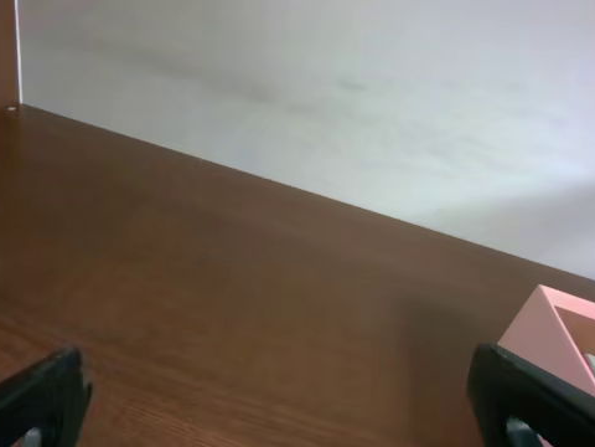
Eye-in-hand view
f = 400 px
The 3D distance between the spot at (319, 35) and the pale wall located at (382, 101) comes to 5 inches.
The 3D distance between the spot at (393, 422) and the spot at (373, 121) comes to 16 inches.
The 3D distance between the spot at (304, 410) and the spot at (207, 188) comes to 14 inches.
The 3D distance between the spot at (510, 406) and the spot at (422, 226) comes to 22 inches.
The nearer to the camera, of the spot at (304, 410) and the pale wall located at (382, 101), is the spot at (304, 410).
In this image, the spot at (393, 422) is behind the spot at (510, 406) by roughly 9 inches.
